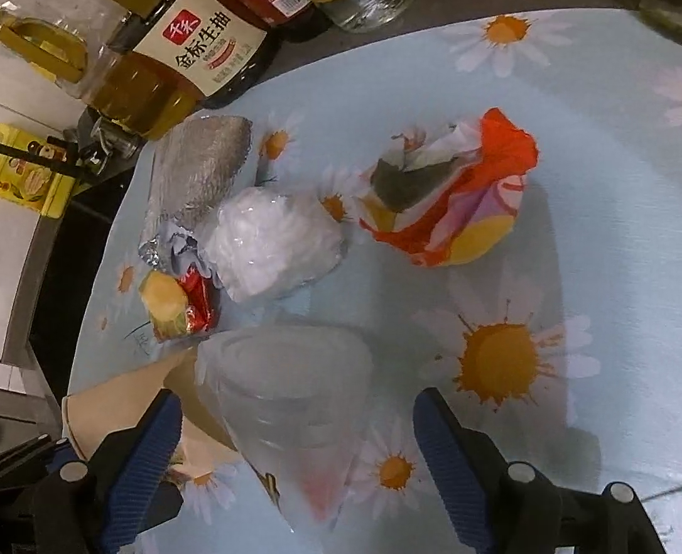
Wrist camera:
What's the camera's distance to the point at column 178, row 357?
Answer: roughly 6.4 inches
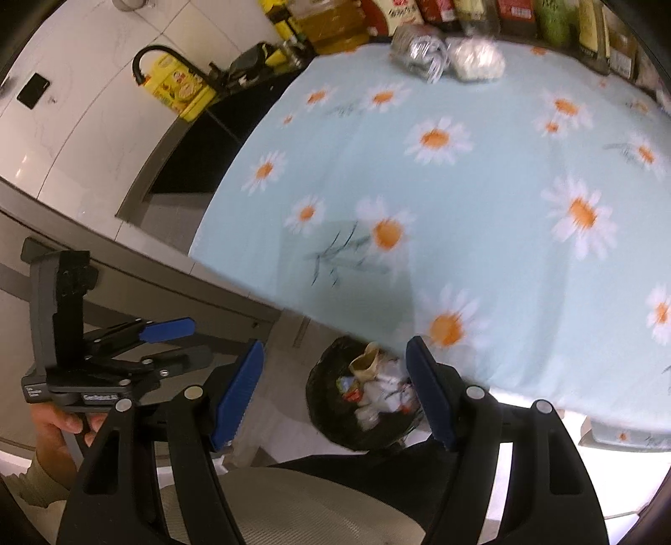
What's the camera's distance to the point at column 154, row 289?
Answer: roughly 27.3 inches
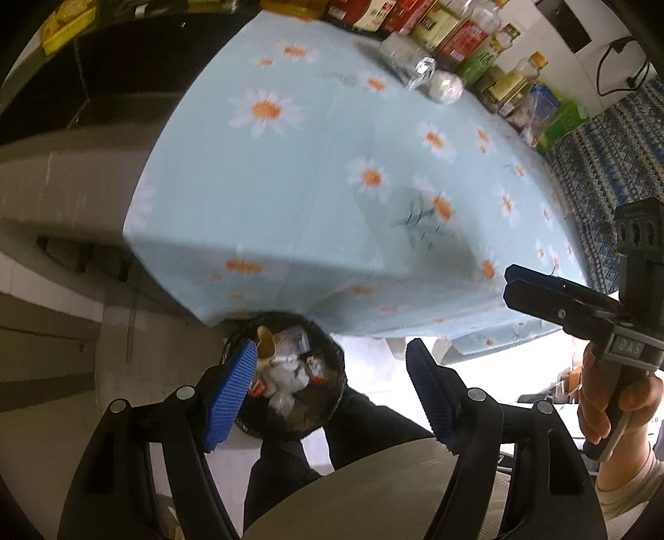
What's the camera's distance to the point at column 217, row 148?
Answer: roughly 5.8 inches
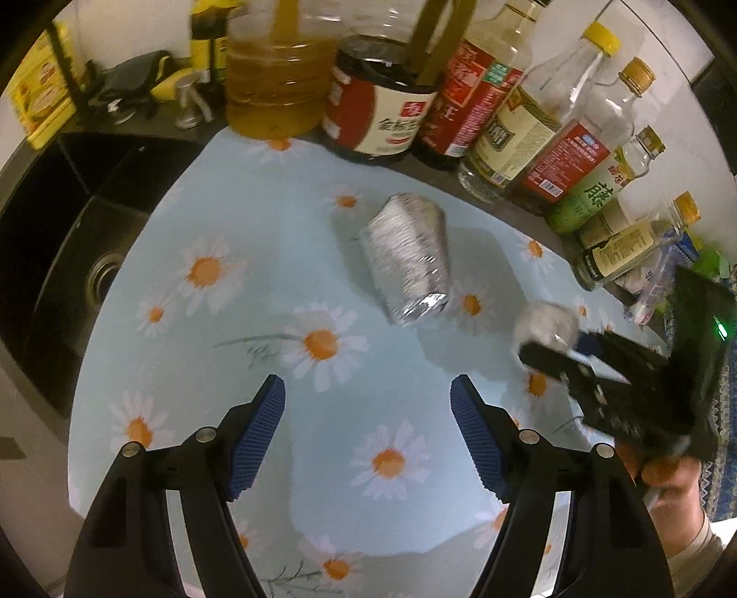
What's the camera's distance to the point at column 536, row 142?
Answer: roughly 7.5 inches
